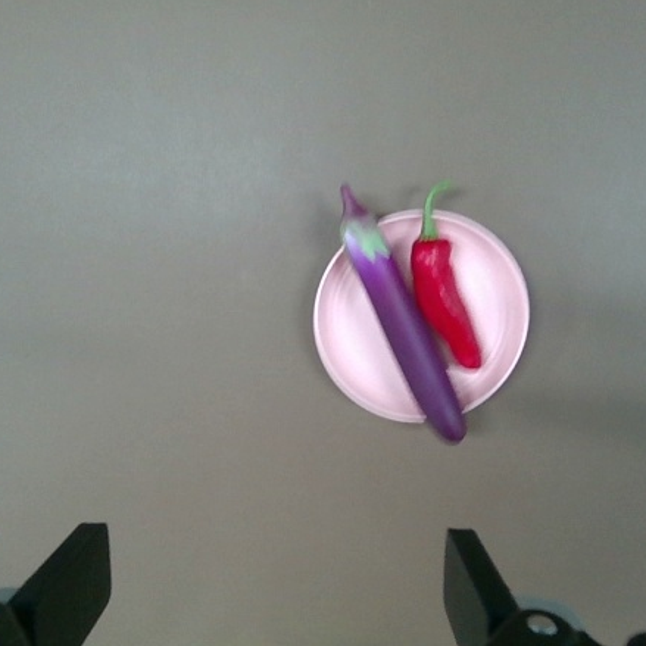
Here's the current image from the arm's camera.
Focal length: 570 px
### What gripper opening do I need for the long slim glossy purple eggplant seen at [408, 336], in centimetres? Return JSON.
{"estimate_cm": 3.4}

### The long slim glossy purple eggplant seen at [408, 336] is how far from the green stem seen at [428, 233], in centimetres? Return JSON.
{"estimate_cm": 9.4}

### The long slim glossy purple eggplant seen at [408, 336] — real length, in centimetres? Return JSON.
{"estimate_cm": 25.4}

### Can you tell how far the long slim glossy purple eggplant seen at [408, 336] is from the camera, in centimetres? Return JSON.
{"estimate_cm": 51.2}

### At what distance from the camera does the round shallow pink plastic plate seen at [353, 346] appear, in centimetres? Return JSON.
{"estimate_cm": 56.9}

